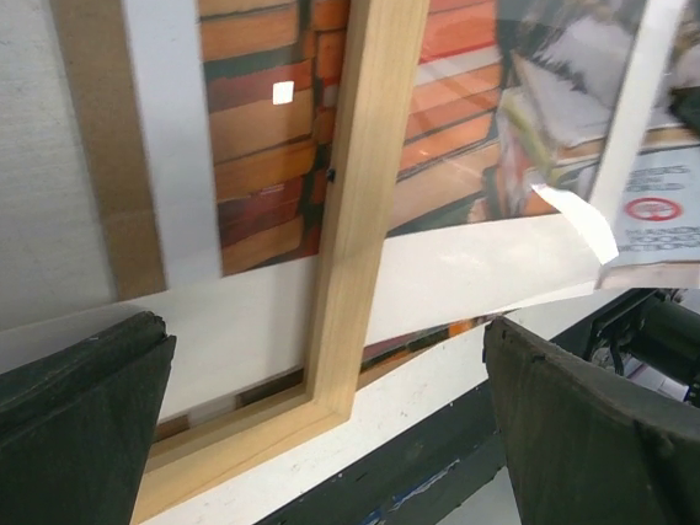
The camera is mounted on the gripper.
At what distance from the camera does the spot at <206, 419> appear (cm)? 17.9 centimeters
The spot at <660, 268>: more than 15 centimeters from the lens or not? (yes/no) yes
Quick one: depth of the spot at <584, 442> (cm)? 8.7 centimeters
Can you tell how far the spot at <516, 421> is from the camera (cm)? 12.2 centimeters
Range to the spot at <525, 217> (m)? 0.256 meters
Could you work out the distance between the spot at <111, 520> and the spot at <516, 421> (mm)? 91 millimeters
